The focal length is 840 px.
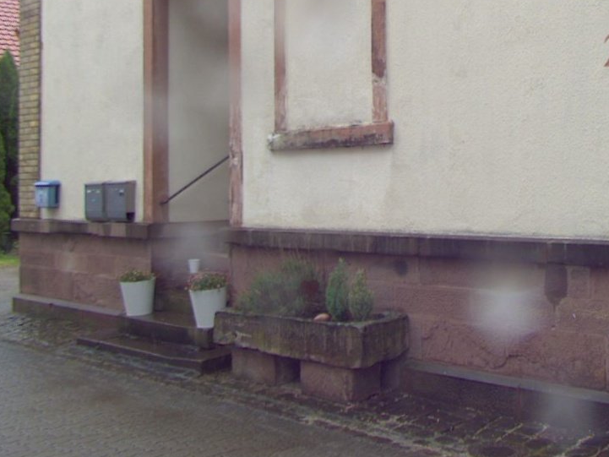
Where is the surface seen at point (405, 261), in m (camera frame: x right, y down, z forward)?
(0.78, 0.24, 6.43)

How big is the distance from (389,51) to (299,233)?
1.69m

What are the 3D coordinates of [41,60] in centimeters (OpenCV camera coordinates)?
(-321, -201, 1071)

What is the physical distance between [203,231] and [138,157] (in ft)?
3.36

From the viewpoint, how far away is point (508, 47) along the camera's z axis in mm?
5677

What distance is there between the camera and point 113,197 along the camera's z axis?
9.36 meters

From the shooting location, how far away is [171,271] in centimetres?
917

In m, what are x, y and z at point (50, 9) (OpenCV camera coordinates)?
(-3.10, -2.60, 10.58)

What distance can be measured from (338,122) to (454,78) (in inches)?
49.4

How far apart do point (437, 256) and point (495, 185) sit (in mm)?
698

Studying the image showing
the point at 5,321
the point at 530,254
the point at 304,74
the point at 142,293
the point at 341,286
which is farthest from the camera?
the point at 5,321

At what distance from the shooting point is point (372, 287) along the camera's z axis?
21.9 feet

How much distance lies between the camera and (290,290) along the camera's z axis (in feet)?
22.3

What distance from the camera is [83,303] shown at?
32.9 ft

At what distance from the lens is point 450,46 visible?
6.04 m

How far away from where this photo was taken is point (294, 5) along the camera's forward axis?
7262 mm

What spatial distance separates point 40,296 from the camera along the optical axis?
10788 mm

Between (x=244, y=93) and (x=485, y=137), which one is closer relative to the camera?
(x=485, y=137)

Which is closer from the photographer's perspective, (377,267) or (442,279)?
(442,279)

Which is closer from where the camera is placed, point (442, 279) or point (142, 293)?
point (442, 279)

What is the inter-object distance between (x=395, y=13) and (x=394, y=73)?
1.48 feet

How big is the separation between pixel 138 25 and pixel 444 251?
4.72 m

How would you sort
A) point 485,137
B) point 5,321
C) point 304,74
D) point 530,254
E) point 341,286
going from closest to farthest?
point 530,254 < point 485,137 < point 341,286 < point 304,74 < point 5,321
